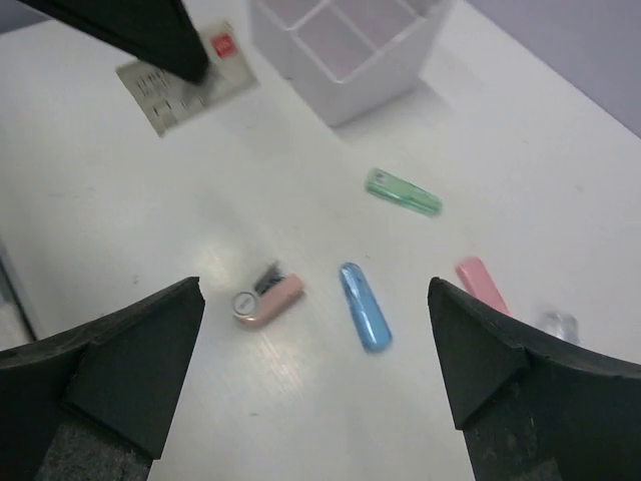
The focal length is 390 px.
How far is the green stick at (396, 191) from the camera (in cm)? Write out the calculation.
Real size ≈ 8.6 cm
Edges: (368, 178), (440, 211)
Size in the image = √((440 − 368)² + (211 − 178)²) = 79 px
Distance = focal length × real size / size in the image = 390 × 8.6 / 79 = 42.5 cm
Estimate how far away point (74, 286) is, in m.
0.355
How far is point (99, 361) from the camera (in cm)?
8.4
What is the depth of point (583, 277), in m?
0.414
